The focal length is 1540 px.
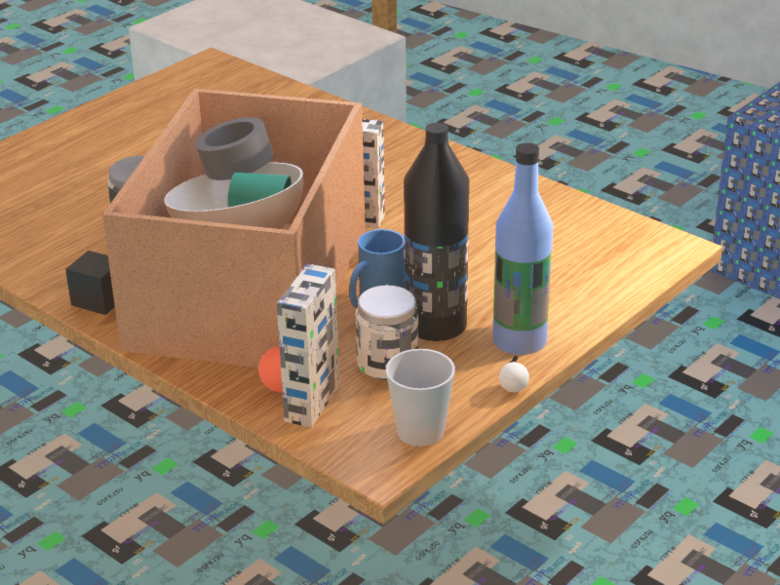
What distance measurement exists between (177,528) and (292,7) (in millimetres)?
1500

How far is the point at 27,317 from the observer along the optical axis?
12.054 ft

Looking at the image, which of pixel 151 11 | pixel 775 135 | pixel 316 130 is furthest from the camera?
pixel 151 11

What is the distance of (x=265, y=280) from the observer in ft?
6.624

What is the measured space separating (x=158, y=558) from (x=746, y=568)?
1.128 metres

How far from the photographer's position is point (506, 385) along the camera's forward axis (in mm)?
2030

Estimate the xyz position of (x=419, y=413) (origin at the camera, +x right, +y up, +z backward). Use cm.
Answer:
(3.7, -15.1, -191.9)

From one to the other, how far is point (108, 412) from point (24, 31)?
212.0cm

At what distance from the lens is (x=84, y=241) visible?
2383mm

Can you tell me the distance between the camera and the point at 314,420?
1995mm

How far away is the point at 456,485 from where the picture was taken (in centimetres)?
314.7

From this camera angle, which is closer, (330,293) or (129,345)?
(330,293)

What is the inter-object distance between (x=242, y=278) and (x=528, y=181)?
0.396 meters

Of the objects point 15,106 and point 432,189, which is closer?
point 432,189

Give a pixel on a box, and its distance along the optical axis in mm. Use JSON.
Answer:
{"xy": [308, 344], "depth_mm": 1921}

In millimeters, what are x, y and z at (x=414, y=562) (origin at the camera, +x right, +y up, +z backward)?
(48, -518, -2961)

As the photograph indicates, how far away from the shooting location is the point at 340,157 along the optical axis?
2.181 m

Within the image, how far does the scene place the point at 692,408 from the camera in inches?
131.84
